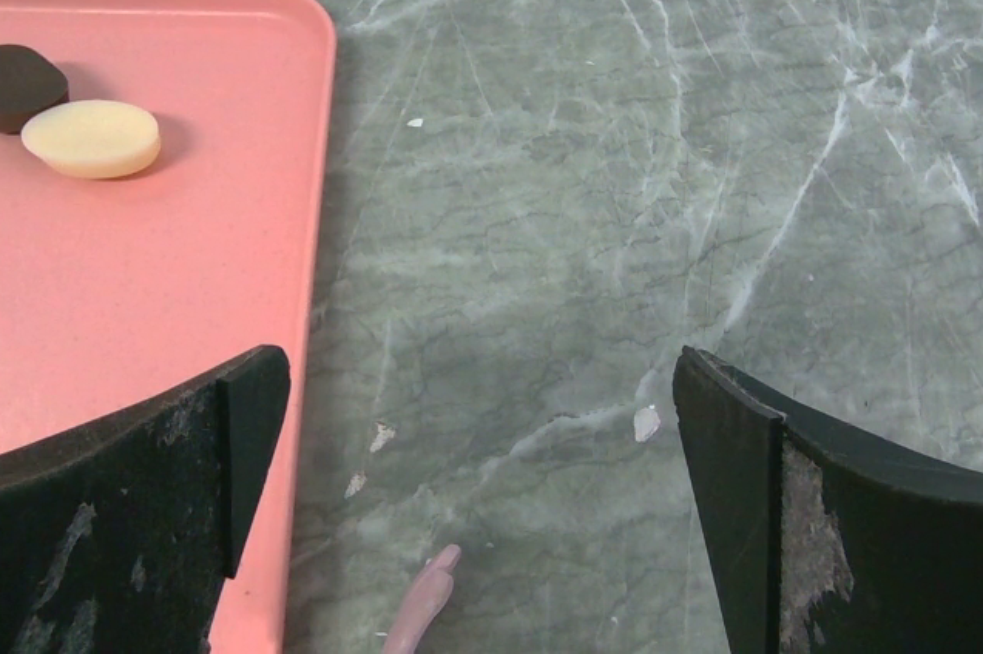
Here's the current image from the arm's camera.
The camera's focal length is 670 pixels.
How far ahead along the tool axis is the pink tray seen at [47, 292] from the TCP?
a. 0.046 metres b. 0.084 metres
a.
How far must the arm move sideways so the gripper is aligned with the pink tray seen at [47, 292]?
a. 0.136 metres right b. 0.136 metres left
b.
